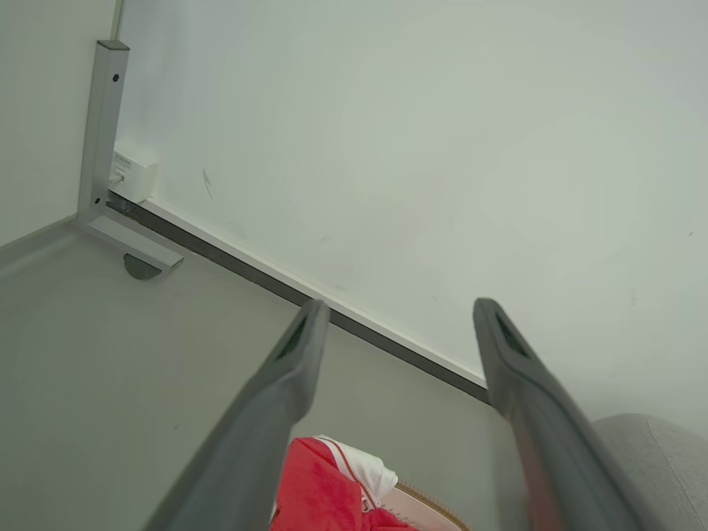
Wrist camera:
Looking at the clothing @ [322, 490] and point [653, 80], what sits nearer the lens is the clothing @ [322, 490].
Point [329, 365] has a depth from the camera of 787 millimetres.
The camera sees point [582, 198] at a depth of 641 millimetres.
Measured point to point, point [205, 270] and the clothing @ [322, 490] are 595 millimetres apart.
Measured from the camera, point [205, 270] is 848 millimetres away.
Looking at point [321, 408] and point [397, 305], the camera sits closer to point [321, 408].
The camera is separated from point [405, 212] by 733 millimetres.
